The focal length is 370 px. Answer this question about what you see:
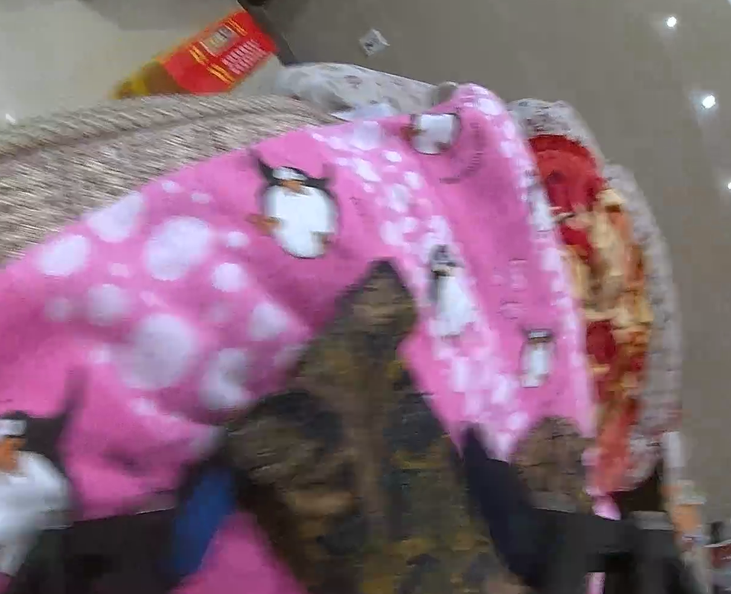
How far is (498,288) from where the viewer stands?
0.23 meters

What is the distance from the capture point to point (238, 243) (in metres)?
0.10

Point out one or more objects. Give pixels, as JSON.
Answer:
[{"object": "red box", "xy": [215, 56]}]

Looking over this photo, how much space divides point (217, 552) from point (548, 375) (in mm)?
251

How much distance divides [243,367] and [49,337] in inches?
1.92

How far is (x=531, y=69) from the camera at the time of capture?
0.92 metres

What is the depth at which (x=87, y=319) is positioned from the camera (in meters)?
0.06

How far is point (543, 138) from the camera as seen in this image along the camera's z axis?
71.2 cm

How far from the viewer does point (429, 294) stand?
0.559 ft

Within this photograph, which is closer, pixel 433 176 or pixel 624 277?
pixel 433 176

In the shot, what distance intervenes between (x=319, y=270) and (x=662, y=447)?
1.78 metres

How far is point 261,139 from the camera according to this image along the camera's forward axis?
11.3cm

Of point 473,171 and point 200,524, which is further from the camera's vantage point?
point 473,171

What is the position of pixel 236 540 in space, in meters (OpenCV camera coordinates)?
(-0.032, 0.061, 0.075)

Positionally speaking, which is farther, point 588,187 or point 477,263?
point 588,187

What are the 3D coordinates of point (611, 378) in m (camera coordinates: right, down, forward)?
(0.609, 0.186, 0.753)

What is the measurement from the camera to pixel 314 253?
0.374 ft

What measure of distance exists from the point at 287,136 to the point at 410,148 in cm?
8.6
